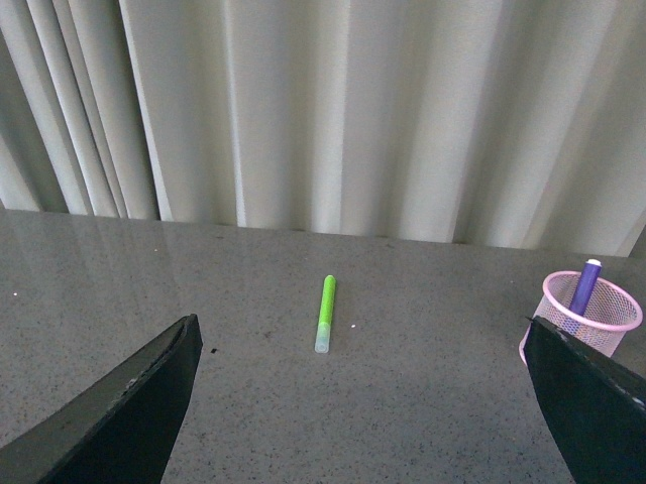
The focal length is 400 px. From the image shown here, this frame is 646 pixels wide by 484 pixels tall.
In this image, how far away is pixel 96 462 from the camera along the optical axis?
2.44 inches

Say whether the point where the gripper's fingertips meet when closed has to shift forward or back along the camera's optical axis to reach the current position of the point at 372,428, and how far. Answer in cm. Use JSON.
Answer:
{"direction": "forward", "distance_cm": 27.3}

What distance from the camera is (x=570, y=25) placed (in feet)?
1.655

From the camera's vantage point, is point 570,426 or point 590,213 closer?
point 570,426

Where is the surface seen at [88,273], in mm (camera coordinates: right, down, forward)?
(-329, 36, 562)

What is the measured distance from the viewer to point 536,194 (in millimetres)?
622

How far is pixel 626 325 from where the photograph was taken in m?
0.376

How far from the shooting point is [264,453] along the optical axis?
348 millimetres

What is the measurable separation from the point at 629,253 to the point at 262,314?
2.039 ft

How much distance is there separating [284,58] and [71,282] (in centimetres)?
42.4

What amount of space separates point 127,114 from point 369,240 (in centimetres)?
42.9

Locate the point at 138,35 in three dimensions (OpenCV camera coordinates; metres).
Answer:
(-0.242, -0.280, 0.527)

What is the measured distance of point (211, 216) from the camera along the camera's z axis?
73.5 cm

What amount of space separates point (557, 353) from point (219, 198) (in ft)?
2.224

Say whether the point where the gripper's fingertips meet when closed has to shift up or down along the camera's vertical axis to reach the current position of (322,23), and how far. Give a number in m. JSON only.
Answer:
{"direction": "up", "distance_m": 0.317}

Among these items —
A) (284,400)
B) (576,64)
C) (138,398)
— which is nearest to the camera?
(138,398)

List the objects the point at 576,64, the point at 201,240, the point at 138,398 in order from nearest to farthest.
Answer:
the point at 138,398 → the point at 576,64 → the point at 201,240

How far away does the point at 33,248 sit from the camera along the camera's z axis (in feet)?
1.998

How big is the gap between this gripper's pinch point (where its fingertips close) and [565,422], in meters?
0.049

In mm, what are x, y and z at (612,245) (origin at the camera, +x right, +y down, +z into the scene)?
(482, -4, 663)

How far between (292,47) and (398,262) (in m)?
0.347

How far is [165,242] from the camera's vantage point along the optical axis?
0.641m

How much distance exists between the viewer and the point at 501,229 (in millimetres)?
676

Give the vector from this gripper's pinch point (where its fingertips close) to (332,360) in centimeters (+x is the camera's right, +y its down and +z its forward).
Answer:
(0.2, 10.3, 34.3)

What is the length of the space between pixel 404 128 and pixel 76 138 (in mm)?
508

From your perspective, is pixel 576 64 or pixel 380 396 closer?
pixel 380 396

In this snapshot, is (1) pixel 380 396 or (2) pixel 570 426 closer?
(2) pixel 570 426
